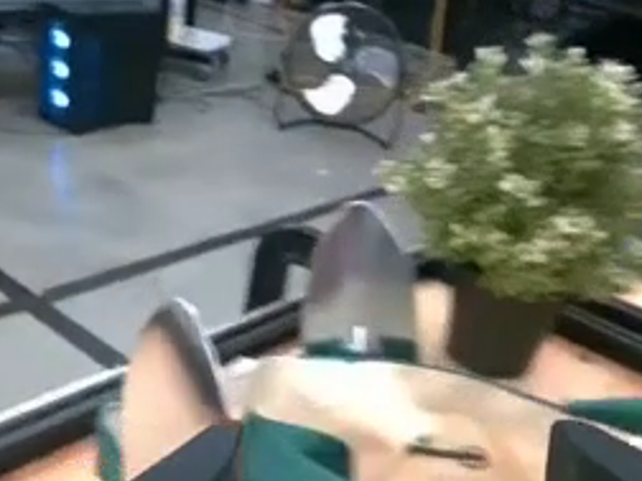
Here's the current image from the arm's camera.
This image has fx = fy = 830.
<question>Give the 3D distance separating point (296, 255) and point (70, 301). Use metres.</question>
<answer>1.92 m</answer>
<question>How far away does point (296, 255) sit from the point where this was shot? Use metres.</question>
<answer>0.69 m</answer>
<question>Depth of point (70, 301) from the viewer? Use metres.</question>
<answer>2.47 m</answer>
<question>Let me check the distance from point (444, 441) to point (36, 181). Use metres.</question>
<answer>3.15 m</answer>
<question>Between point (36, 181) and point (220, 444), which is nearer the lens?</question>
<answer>point (220, 444)</answer>
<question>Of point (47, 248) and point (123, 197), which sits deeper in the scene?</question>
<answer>point (123, 197)</answer>
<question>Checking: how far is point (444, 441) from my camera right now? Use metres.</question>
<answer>0.35 m</answer>
